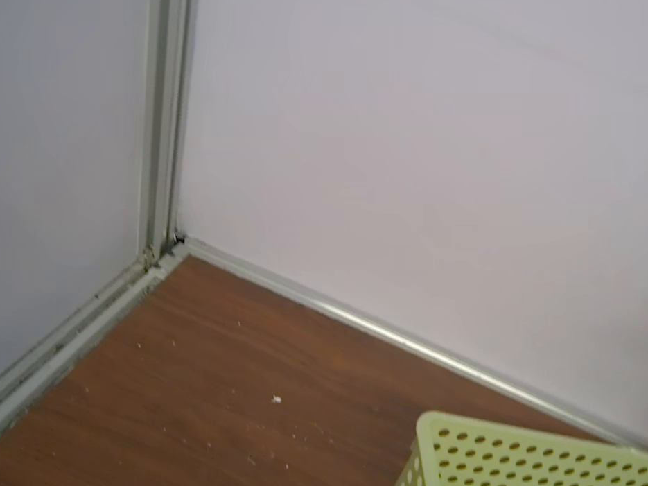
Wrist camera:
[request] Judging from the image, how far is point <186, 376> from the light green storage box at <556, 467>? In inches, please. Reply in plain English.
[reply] From point <186, 376> to the light green storage box at <556, 467> it is 12.9 inches.
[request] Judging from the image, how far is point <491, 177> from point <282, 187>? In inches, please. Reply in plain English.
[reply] From point <491, 177> to point <282, 187> it is 8.6 inches.
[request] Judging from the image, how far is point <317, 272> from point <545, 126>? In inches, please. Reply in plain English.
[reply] From point <317, 272> to point <545, 126> it is 10.8 inches.
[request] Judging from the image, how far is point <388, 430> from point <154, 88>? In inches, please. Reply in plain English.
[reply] From point <388, 430> to point <154, 88> it is 15.0 inches.
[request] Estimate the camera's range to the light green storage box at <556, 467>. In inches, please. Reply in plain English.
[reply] The light green storage box at <556, 467> has a depth from the camera of 14.8 inches.
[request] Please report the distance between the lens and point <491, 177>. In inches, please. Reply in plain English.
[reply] Point <491, 177> sits 18.1 inches from the camera.
